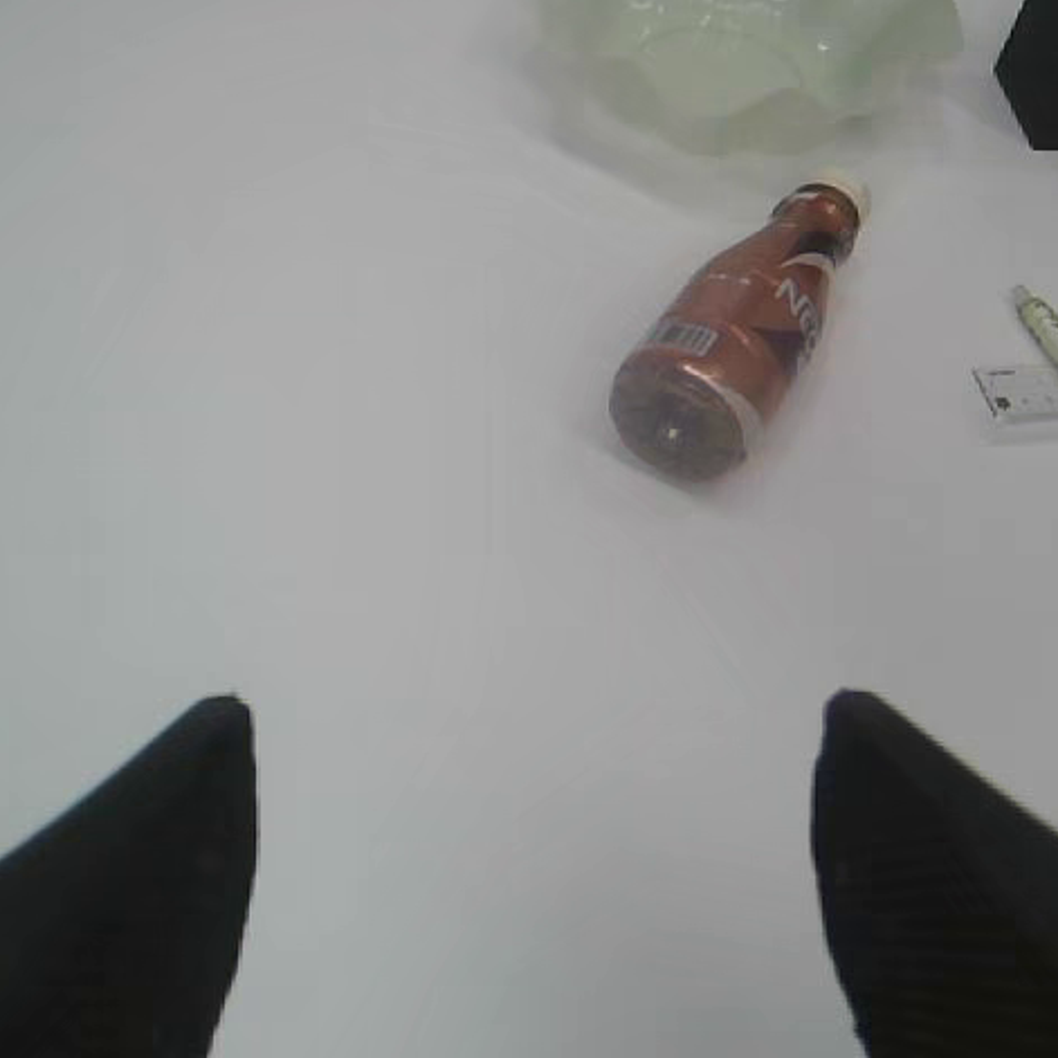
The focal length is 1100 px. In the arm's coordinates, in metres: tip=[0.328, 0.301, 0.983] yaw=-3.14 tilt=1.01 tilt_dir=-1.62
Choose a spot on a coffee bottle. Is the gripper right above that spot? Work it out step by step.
Coffee bottle: pixel (737, 353)
Going straight down, the gripper lands: below the image
Error right in the image ~ 0.088 m
Error up in the image ~ 0.224 m
Image right, in the arm's axes = (cos(yaw), sin(yaw)) = (cos(-3.14), sin(-3.14)) = (-1.000, -0.002)
Image up, in the arm's axes = (-sin(yaw), cos(yaw)) = (0.002, -1.000)
Move = error right * image right + error up * image up = 0.088 * (-1.000, -0.002) + 0.224 * (0.002, -1.000) = (-0.088, -0.224) m
Target = tip + move = (0.328, 0.301) + (-0.088, -0.224) = (0.240, 0.077) m
Length of the move = sqrt((-0.088)**2 + (-0.224)**2) = 0.241 m
Lined up (within 0.02 m)? 0.241 >= 0.02, so no
